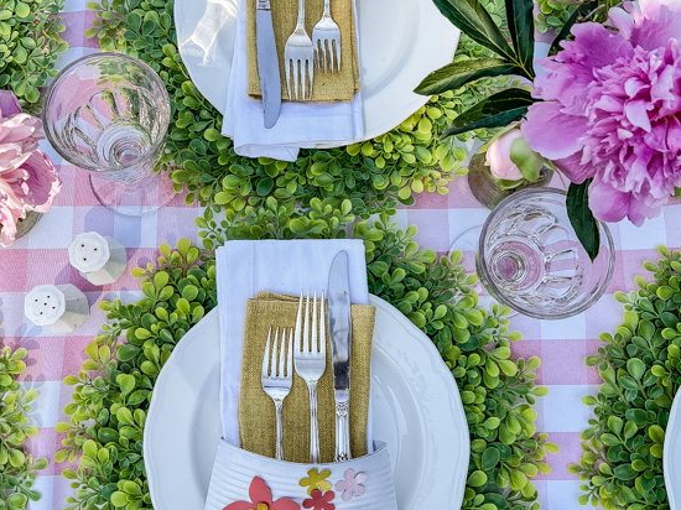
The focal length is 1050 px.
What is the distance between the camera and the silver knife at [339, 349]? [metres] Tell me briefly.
Depth: 0.867 m.
